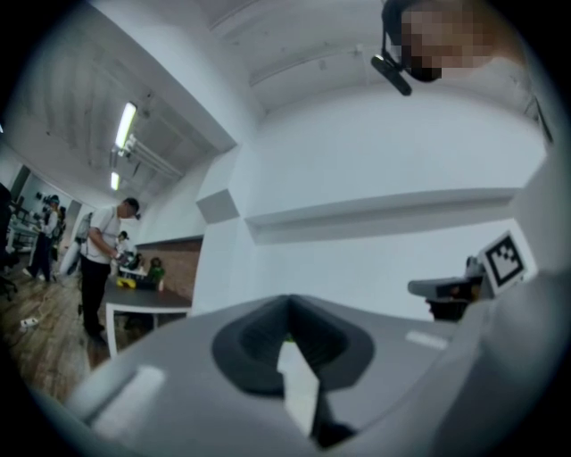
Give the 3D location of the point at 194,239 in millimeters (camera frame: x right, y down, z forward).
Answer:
(-1078, 130, 1383)

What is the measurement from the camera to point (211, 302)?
2.391 ft

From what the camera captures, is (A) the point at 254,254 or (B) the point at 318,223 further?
(A) the point at 254,254

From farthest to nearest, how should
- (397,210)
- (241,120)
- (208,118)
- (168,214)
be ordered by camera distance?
(168,214)
(241,120)
(208,118)
(397,210)

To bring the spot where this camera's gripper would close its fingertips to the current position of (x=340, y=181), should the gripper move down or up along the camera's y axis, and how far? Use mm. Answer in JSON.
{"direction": "up", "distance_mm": 307}

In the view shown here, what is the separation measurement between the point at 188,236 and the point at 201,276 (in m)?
0.644

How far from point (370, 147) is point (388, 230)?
1.670 ft

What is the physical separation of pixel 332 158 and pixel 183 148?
2.789m

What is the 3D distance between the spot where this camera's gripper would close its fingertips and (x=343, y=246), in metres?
0.672

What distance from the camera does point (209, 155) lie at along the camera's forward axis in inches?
77.83

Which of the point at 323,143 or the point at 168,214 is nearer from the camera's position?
the point at 323,143

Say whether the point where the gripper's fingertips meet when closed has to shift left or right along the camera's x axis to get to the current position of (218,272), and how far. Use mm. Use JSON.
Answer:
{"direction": "left", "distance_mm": 448}

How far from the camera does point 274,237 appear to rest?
3.014ft

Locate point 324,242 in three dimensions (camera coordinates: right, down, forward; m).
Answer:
(0.218, 0.081, 0.762)

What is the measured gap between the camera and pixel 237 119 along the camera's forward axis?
100.4 centimetres

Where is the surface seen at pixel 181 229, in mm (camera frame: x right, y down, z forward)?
(-1285, 16, 1401)

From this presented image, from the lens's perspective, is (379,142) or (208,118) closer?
(379,142)

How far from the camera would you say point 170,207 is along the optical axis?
194.3 cm

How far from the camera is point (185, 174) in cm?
224.4

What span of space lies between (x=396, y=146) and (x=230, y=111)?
4.333 ft

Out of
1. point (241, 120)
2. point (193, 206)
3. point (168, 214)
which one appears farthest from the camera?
point (168, 214)

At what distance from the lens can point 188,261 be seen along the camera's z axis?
1.341 m

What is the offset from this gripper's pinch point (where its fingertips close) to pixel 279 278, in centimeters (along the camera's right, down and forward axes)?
(-5.1, 25.3, 68.9)

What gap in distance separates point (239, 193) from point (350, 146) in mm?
792

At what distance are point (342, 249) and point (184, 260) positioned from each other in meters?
1.735

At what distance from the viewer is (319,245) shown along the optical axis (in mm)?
765

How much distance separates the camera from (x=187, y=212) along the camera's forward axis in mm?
1477
